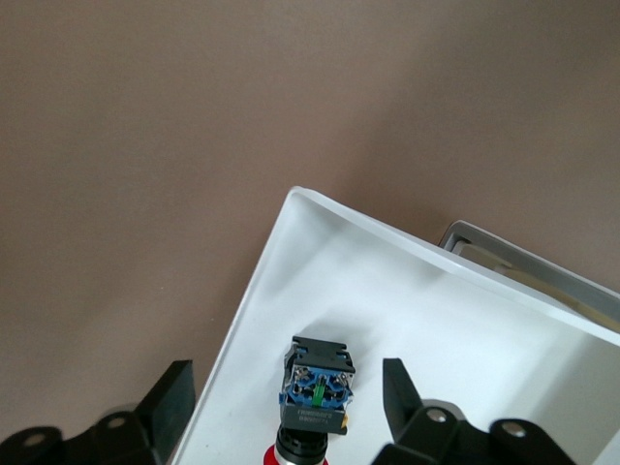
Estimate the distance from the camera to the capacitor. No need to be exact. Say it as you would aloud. No capacitor visible
